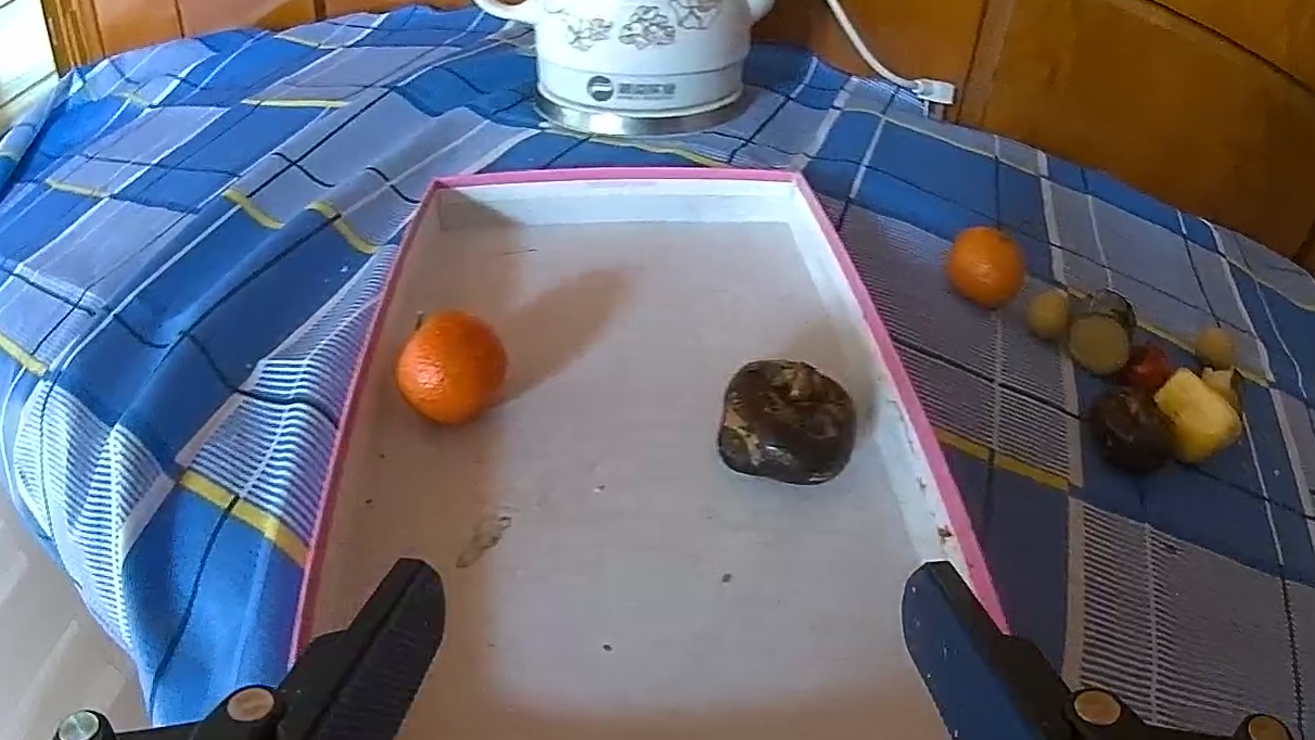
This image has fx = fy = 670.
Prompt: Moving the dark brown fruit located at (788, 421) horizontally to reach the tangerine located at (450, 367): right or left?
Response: Left.

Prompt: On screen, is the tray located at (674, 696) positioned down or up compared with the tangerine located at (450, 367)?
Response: Down.

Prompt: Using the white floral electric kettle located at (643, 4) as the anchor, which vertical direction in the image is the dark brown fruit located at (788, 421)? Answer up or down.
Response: Down.

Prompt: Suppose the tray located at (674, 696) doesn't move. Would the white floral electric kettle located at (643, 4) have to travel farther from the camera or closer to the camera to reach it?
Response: Closer.

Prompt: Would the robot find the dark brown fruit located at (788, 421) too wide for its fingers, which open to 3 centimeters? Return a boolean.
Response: True

